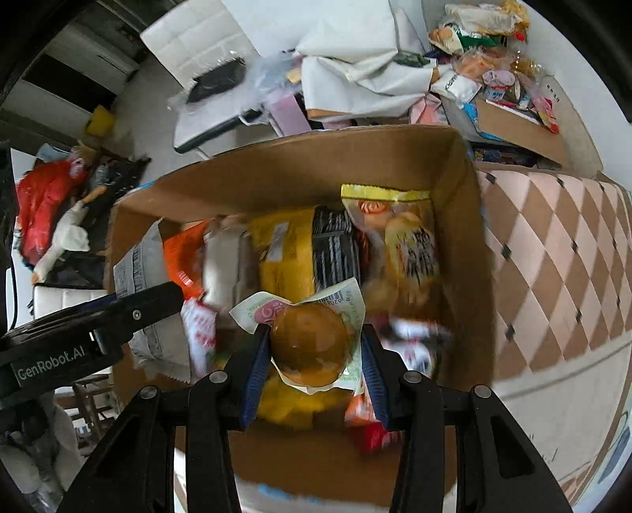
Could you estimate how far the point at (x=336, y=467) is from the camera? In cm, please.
14.5 cm

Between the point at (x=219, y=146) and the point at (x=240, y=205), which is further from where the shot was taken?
the point at (x=219, y=146)

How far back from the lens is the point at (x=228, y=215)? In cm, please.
26.0 cm

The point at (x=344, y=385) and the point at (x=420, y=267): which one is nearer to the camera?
the point at (x=344, y=385)

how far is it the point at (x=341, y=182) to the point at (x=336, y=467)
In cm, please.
23.1 cm

